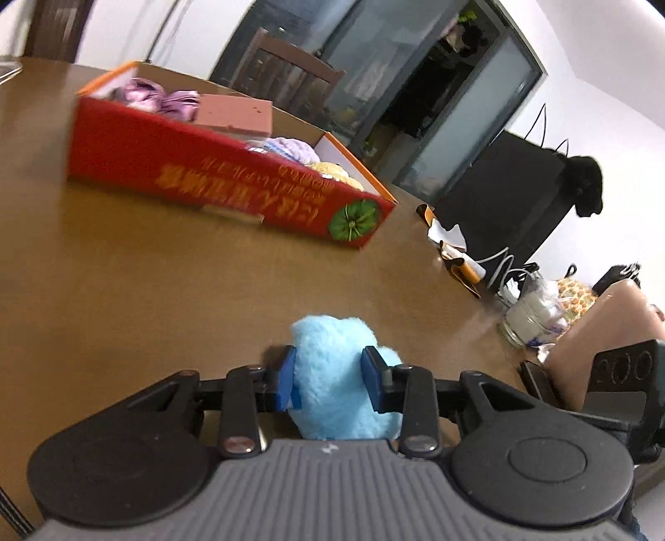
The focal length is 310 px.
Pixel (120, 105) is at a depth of 0.16 m.
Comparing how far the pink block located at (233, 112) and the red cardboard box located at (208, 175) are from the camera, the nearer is the red cardboard box.
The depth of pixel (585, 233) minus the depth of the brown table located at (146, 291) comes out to 1.82 m.
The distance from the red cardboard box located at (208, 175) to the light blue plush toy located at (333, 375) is 0.19 m.
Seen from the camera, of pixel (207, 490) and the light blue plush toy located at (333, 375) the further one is the light blue plush toy located at (333, 375).
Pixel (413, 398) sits 0.08 m from the camera.
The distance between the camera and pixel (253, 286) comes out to 0.22 m.
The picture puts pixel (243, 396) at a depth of 0.08 m.
